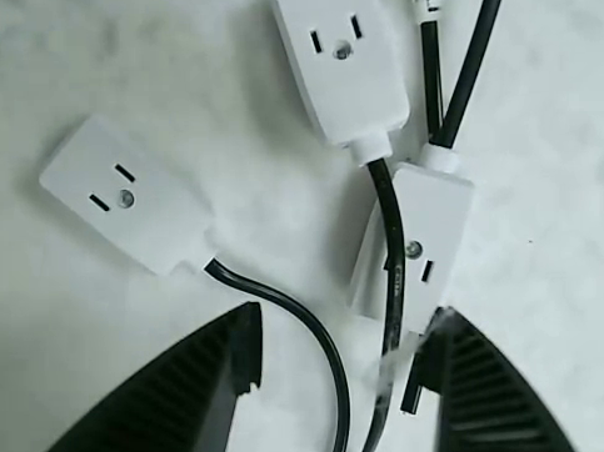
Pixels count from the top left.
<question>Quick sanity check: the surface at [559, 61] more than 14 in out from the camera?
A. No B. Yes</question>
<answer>A</answer>
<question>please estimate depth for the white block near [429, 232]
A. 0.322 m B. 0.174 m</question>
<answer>B</answer>
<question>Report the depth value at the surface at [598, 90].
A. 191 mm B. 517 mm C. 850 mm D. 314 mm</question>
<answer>A</answer>
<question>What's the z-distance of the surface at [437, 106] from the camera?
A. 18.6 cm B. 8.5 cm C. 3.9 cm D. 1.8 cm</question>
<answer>A</answer>
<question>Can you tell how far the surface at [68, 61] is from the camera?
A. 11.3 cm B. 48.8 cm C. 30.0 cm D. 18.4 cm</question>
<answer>D</answer>
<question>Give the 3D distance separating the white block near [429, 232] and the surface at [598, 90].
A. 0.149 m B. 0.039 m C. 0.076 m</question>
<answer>C</answer>
